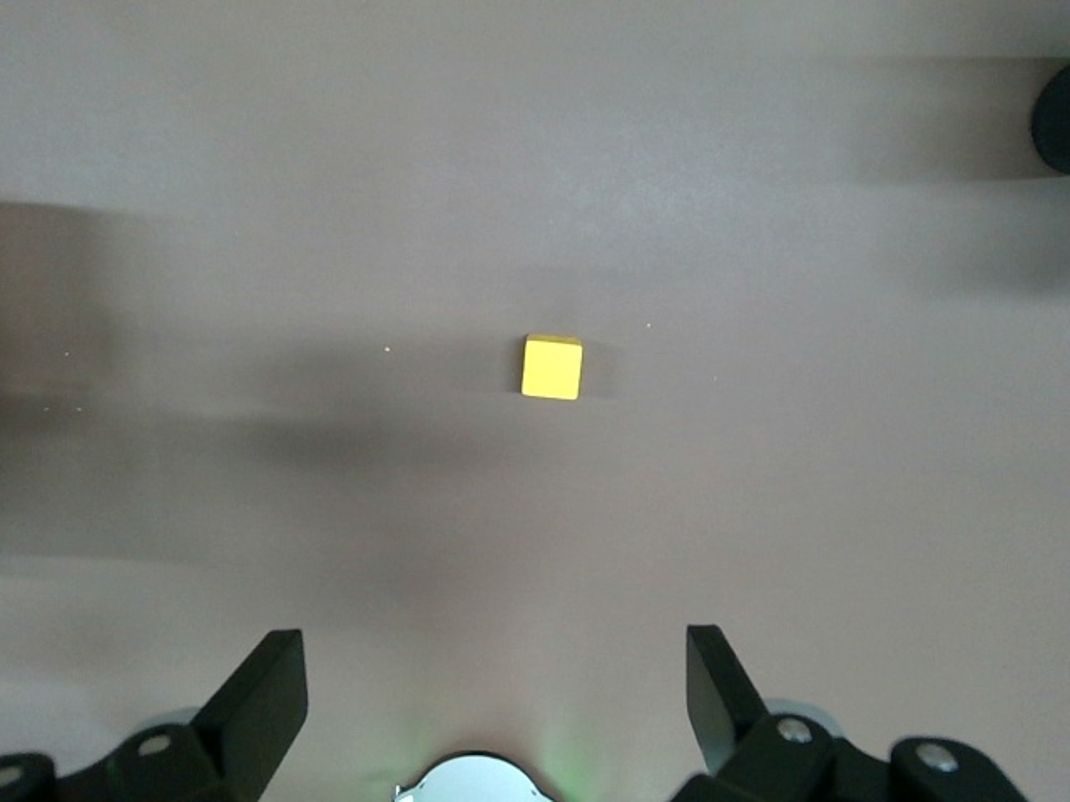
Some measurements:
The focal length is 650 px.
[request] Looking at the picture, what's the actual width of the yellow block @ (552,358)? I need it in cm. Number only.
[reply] 4.8
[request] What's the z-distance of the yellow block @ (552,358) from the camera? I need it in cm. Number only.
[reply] 55.7
